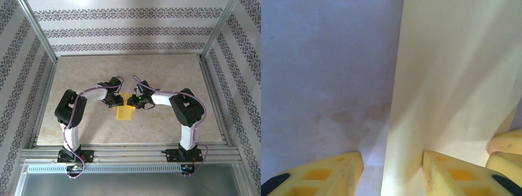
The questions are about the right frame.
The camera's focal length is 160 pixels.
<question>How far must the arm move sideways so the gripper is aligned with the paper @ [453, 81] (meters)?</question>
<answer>0.03 meters to the right</answer>
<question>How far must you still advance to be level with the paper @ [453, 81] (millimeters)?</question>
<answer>16 millimeters</answer>
